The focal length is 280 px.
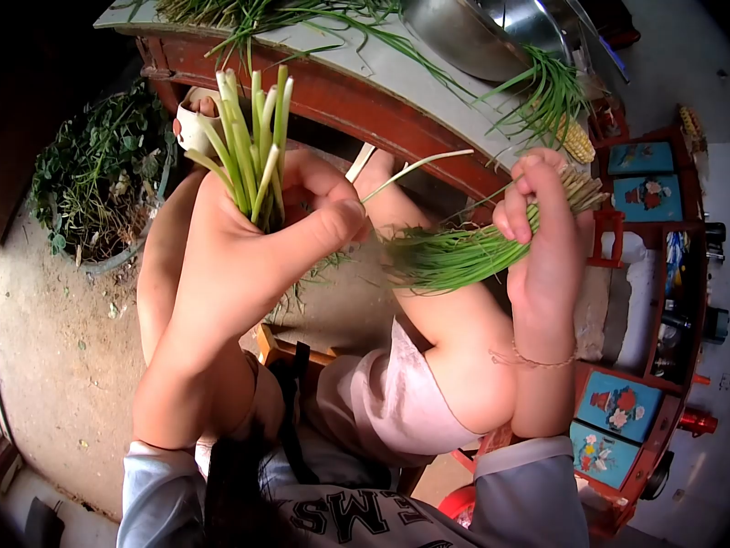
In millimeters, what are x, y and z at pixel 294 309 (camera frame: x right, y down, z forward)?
(-200, 101, 782)

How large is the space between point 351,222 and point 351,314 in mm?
742

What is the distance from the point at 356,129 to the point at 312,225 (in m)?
0.306

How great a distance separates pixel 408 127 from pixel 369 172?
0.170 meters

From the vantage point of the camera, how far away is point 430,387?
11.50 inches

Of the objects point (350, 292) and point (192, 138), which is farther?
point (350, 292)

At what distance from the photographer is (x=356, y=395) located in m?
0.349

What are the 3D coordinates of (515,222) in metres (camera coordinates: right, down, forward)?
(0.096, -0.034, 0.159)

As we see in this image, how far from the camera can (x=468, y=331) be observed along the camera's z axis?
0.937 ft

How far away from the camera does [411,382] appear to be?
30.7 centimetres

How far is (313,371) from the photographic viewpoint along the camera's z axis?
0.532m

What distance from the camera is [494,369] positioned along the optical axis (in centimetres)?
24.6

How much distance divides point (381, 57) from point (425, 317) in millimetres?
355

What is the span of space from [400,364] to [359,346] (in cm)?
56.4

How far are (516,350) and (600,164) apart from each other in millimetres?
2803

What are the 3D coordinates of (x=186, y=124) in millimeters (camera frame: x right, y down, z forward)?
(-300, -252, 352)

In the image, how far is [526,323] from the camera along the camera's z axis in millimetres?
171

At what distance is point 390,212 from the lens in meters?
0.439

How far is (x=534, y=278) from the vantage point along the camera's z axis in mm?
146
